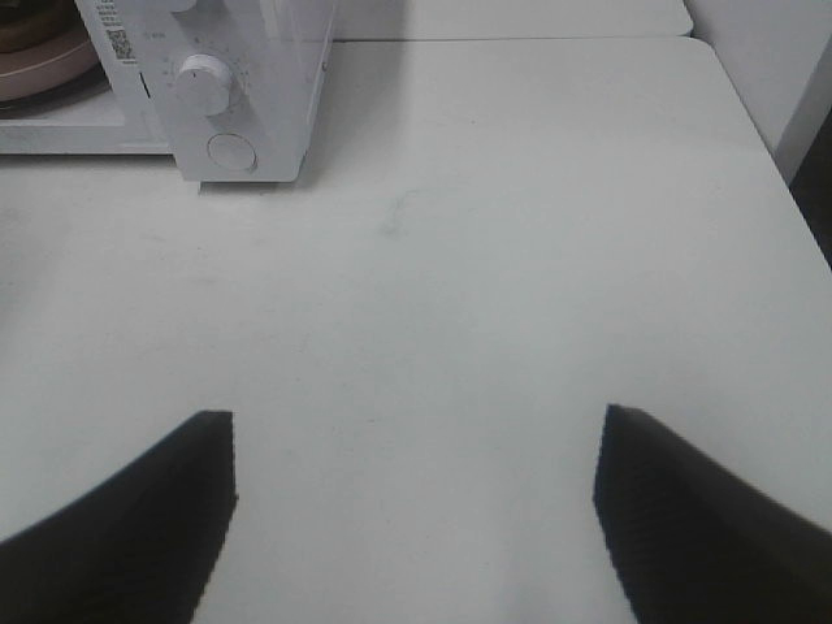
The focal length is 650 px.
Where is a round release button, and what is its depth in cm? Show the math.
Position in the image: (232, 152)
Endpoints: (208, 152), (255, 152)
Span in the image = 255 - 208 = 47 px
True span ≈ 3.6 cm
Depth = focal length × true span / span in the image = 650 × 3.6 / 47 = 49.8 cm
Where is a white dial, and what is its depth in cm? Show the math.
Position in the image: (203, 83)
Endpoints: (194, 108), (218, 59)
Span in the image = √((218 - 194)² + (108 - 59)²) = 55 px
True span ≈ 3.8 cm
Depth = focal length × true span / span in the image = 650 × 3.8 / 55 = 44.9 cm
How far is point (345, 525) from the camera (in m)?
0.36
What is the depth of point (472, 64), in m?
0.66
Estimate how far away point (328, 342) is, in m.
0.44
